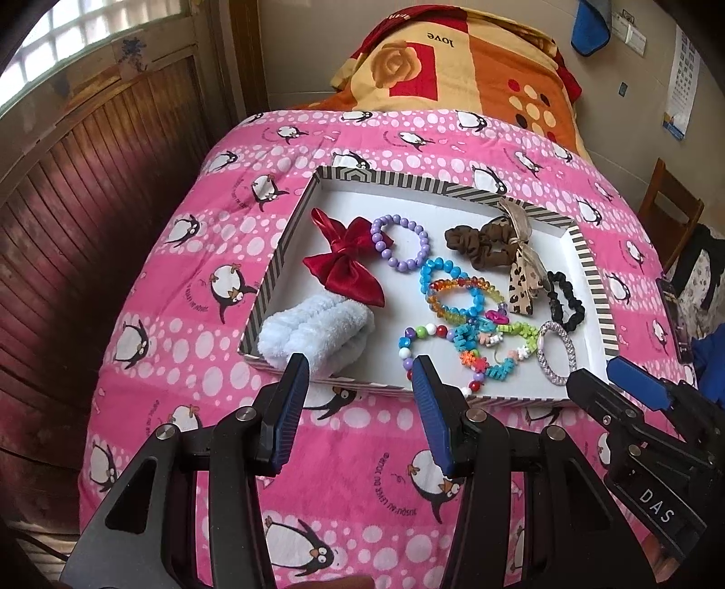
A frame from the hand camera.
To slide the white fluffy scrunchie seen at <328, 328> toward the black scrunchie seen at <557, 279>, which way should I push it, right or left, from the camera's view?
Answer: Right.
If a box is put right beside the white fluffy scrunchie seen at <328, 328> on its right-hand side in the picture, is it horizontally closer to the black scrunchie seen at <557, 279> than the white fluffy scrunchie seen at <328, 328> is?
Answer: Yes.
